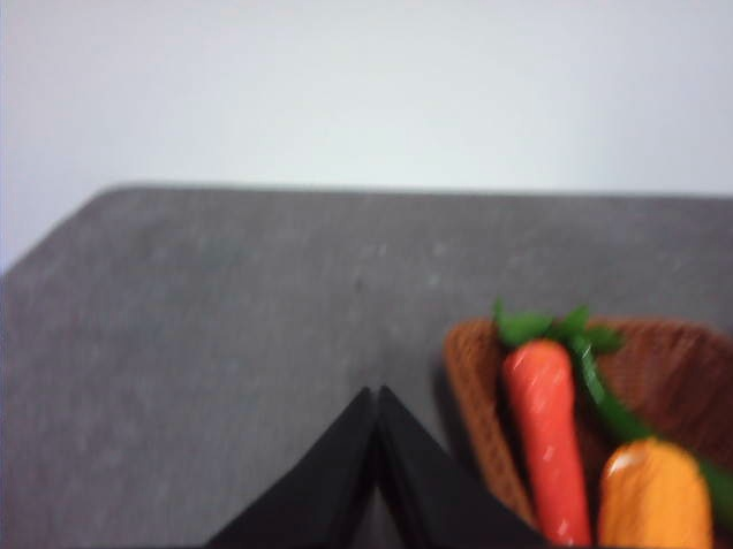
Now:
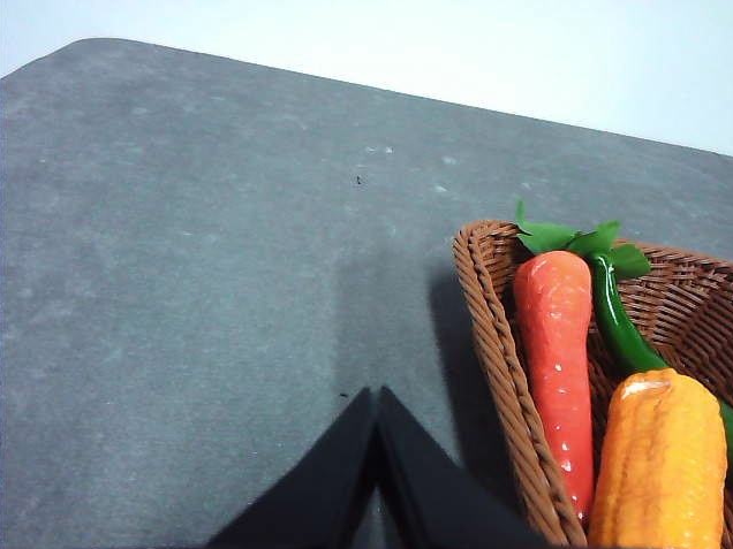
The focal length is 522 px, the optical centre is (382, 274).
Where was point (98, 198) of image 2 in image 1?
[132, 345]
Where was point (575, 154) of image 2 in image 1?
[558, 223]
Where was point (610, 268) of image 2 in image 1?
[587, 348]
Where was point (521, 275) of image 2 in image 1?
[506, 369]
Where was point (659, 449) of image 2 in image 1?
[640, 523]
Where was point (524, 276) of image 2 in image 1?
[508, 371]
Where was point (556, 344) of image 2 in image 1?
[543, 431]
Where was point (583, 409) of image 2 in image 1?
[575, 490]
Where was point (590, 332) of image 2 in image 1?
[580, 408]
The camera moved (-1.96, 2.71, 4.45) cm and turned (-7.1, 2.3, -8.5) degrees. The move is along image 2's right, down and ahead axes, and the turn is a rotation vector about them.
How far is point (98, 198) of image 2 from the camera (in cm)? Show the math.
In image 1: (132, 345)
Lens distortion: small
Corrected for the turn = (132, 345) rotated by (7.1, -2.3, 8.5) degrees = (104, 241)
Parallax in y = 241 - 198 = 43 px
Pixels from centre = 241 - 274 = -33 px
Depth = (focal length * move down - pixels from centre * move ahead) / parallax = (522 * 2.71 - (-33) * 4.45) / 43 = (1414.62 - (-146.85)) / 43 = 1561.47 / 43 = 36.3 cm
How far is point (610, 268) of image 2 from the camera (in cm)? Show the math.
In image 1: (587, 348)
Lens distortion: small
Corrected for the turn = (587, 348) rotated by (7.1, -2.3, 8.5) degrees = (553, 310)
Parallax in x = 553 - 610 = -57 px
Pixels from centre = 553 - 382 = 171 px
Depth = (focal length * move right - pixels from centre * move ahead) / parallax = (522 * (-1.96) - 171 * 4.45) / (-57) = (-1023.12 - 760.95) / (-57) = -1784.07 / (-57) = 31.3 cm
